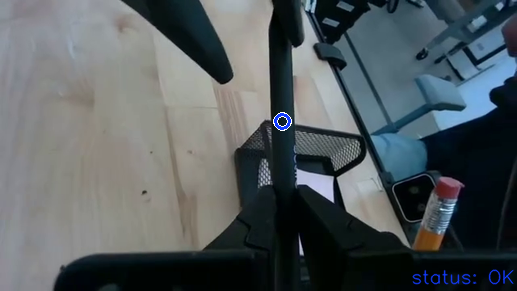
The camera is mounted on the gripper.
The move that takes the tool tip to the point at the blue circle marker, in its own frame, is 0.1 in left, 1.2 in up and 0.2 in forward.
